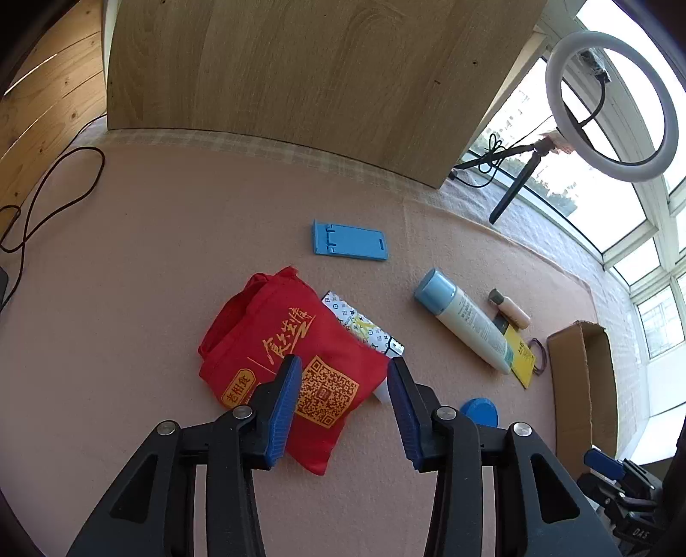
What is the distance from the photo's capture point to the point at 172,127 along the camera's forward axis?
260mm

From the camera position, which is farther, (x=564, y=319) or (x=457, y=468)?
(x=564, y=319)

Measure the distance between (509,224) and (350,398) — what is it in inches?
17.72

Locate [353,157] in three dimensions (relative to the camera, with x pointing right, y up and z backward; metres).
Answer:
(0.012, 0.186, -0.332)

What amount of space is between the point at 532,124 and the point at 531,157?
0.099 meters

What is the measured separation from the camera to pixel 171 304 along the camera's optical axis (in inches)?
7.01

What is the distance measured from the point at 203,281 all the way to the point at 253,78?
255mm

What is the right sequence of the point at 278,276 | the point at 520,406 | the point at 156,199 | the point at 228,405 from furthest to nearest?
1. the point at 520,406
2. the point at 156,199
3. the point at 278,276
4. the point at 228,405

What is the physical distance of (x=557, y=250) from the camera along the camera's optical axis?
1.592ft

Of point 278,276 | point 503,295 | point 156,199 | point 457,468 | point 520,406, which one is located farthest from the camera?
point 503,295

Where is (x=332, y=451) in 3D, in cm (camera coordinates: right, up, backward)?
(-0.9, -11.9, -17.1)

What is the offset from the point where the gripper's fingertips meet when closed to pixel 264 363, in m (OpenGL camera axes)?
(-0.046, -0.007, -0.015)

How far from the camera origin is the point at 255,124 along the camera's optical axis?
282mm

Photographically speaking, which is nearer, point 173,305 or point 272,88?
point 173,305

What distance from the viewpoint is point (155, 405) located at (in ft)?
0.465

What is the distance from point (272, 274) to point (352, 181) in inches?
6.51

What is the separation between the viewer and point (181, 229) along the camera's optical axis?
0.680 ft

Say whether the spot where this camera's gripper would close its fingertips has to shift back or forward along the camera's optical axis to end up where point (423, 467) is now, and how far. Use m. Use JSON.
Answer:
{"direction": "back", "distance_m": 0.068}

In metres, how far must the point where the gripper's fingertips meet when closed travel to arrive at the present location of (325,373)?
0.029

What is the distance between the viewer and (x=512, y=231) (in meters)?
0.412

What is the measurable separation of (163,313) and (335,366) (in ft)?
0.461

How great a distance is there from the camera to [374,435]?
18.6cm

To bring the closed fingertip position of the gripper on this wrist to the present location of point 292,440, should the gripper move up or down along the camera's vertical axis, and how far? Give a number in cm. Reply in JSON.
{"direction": "down", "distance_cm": 5.4}

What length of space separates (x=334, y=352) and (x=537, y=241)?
53.0 centimetres

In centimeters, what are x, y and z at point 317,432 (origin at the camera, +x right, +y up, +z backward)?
(-1.6, -8.5, -14.3)

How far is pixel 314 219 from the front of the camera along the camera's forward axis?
0.856 feet
